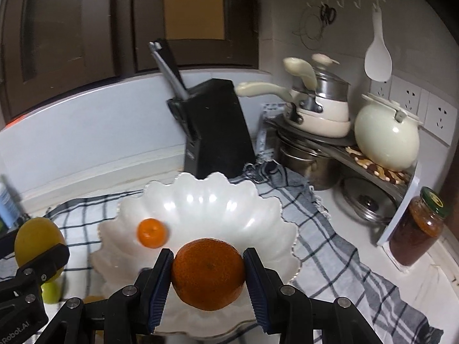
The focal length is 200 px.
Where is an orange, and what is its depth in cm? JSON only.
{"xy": [208, 274], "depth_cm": 10.0}
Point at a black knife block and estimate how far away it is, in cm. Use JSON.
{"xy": [216, 129], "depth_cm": 37.6}
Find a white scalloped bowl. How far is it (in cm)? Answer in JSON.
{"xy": [237, 202], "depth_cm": 34.5}
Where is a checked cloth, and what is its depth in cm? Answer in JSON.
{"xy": [349, 260], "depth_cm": 25.6}
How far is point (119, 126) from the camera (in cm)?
41.0
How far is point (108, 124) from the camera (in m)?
0.395
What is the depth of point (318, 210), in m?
0.368
